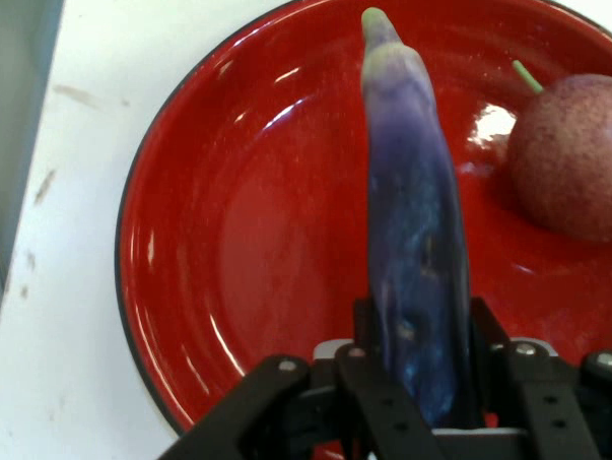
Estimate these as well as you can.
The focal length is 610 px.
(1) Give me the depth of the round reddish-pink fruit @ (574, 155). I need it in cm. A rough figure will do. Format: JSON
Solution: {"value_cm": 23}
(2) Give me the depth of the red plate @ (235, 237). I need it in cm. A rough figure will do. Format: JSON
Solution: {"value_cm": 29}
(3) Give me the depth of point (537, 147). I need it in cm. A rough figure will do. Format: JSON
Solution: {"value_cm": 24}
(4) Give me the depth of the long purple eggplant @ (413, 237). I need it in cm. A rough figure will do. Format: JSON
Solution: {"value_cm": 16}
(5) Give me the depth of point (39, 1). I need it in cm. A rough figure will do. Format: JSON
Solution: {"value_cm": 64}
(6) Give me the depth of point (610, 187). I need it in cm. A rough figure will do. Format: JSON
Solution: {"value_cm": 23}
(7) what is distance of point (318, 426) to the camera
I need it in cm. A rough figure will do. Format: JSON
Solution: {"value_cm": 14}
